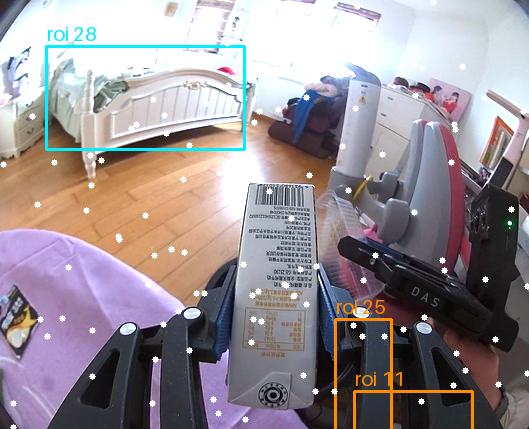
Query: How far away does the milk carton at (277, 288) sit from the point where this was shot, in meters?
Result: 0.09
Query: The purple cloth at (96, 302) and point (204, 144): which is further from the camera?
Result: point (204, 144)
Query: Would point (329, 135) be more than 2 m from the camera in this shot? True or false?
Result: True.
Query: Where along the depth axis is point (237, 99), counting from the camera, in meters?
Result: 2.08
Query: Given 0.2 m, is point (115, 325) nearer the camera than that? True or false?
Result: True.
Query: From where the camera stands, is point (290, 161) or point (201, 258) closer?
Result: point (201, 258)
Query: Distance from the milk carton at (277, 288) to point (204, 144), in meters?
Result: 1.99
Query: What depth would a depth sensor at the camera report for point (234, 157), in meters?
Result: 1.79
